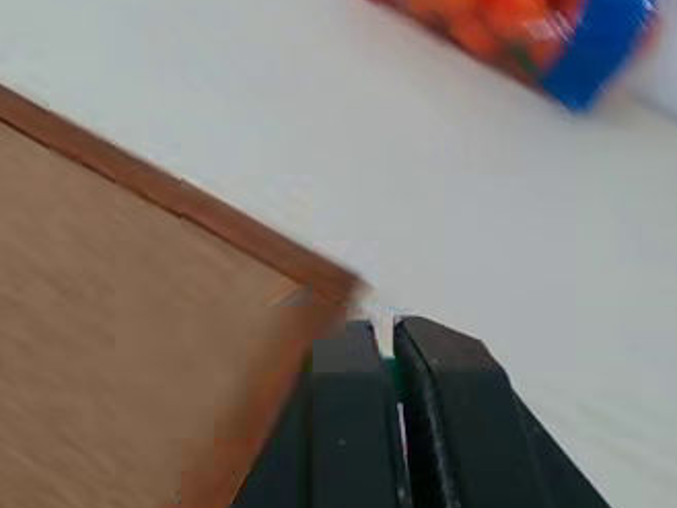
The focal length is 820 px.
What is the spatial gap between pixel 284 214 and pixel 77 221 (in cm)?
9.0

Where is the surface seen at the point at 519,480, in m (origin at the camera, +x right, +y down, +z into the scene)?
(0.015, 0.019, 0.067)

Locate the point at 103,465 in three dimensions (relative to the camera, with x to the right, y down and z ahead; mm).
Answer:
(-56, 51, 188)

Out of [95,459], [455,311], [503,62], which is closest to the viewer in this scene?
[95,459]

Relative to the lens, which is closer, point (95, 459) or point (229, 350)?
point (95, 459)

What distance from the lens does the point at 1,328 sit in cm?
20.7

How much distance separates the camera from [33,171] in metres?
0.26

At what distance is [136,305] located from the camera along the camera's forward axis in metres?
0.23

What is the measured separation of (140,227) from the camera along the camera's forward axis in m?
0.26

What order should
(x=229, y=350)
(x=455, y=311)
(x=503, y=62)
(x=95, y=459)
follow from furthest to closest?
(x=503, y=62), (x=455, y=311), (x=229, y=350), (x=95, y=459)

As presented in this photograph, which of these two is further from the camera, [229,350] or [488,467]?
[229,350]

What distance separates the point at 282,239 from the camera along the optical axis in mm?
285

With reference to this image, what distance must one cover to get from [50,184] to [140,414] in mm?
96

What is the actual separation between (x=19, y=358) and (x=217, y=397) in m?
0.05

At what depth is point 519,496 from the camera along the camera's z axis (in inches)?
2.60

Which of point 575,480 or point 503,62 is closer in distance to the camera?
point 575,480

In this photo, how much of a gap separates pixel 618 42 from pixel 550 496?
50.9 centimetres

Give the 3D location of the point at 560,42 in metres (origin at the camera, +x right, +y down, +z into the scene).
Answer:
(0.144, -0.138, 0.536)

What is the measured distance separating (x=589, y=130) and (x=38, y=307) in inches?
16.48

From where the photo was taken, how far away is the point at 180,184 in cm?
28.7

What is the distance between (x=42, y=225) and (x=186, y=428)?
0.08 m

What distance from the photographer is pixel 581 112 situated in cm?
54.7

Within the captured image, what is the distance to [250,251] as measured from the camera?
0.897ft
